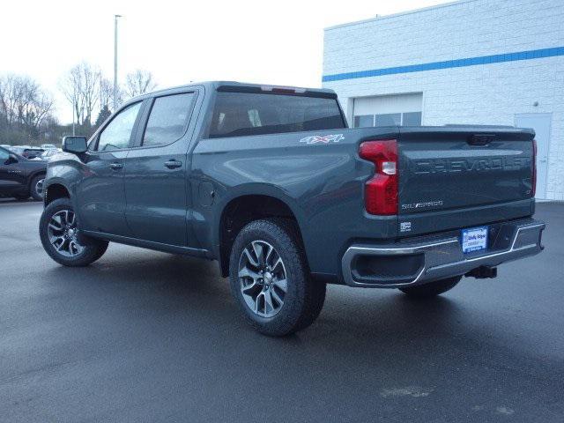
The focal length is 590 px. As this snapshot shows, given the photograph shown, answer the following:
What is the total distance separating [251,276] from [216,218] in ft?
1.78

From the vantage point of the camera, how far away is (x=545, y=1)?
56.3ft

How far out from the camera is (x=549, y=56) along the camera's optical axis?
17.2 m

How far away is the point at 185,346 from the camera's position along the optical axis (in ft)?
13.4

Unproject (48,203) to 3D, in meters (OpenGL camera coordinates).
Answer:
(-2.83, 0.10, -7.09)

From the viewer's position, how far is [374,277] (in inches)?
141

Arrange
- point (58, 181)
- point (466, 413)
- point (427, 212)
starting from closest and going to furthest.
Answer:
1. point (466, 413)
2. point (427, 212)
3. point (58, 181)

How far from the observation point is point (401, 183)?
3.53m

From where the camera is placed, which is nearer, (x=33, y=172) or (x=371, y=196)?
(x=371, y=196)

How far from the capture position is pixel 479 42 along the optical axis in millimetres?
18844

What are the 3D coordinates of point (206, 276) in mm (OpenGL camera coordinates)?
(-815, -700, -6352)

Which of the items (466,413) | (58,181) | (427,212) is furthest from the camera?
(58,181)

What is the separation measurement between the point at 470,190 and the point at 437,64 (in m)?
17.2

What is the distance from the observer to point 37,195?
50.3 feet

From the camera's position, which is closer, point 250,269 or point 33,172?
point 250,269

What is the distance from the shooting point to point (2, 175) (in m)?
14.6

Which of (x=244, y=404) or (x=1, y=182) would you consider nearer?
(x=244, y=404)

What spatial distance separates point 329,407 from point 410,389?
543 mm

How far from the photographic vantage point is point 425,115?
20469 millimetres

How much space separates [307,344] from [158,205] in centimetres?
191

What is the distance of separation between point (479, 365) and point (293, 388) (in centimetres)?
125

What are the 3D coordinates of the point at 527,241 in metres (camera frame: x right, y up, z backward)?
(1.82, -0.23, -4.37)

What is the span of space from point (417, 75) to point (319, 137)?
17961 mm
